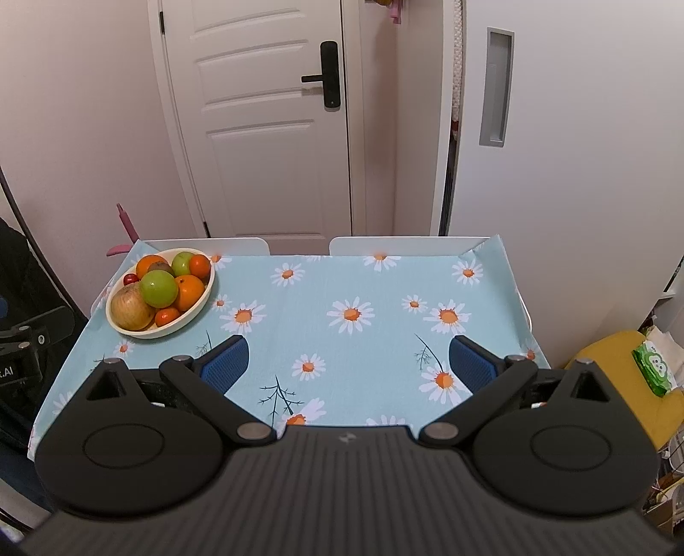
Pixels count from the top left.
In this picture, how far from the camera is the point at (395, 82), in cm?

About 107.4 centimetres.

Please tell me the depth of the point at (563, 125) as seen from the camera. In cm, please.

About 41.9 centimetres.

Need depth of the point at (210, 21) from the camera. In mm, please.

About 915 millimetres.

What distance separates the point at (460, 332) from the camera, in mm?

About 396 millimetres.

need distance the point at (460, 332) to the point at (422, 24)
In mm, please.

About 548 millimetres.

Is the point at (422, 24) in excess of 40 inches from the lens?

No.

